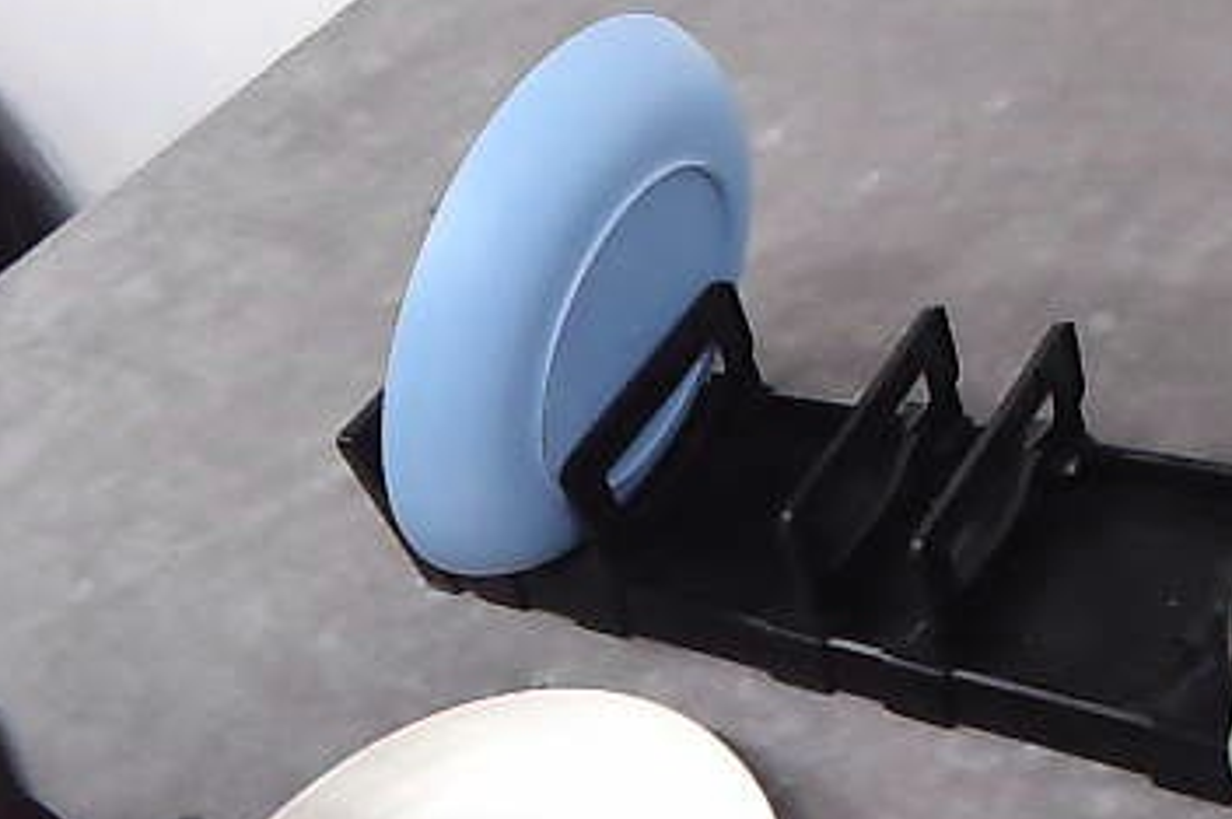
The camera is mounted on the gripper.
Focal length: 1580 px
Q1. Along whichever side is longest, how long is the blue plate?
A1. 185 millimetres

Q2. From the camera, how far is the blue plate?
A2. 480 millimetres

